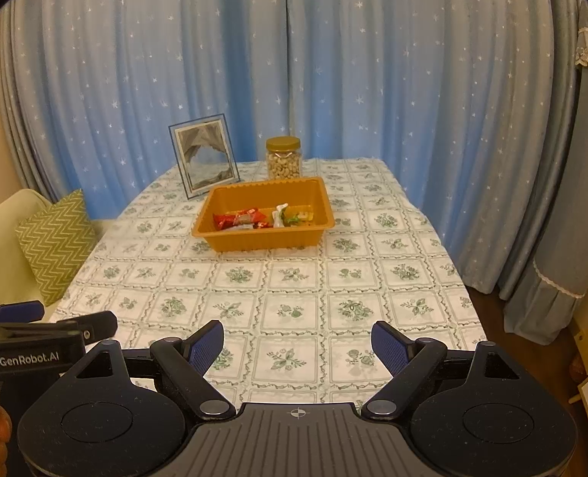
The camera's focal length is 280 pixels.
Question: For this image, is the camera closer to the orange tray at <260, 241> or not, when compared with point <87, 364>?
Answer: No

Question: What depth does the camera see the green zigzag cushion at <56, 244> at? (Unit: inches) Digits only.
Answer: 34.6

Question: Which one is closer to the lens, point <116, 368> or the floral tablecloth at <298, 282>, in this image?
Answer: point <116, 368>

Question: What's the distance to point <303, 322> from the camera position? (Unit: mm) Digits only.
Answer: 412

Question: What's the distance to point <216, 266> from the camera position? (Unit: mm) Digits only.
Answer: 535

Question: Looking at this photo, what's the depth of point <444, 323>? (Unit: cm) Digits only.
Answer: 37.9

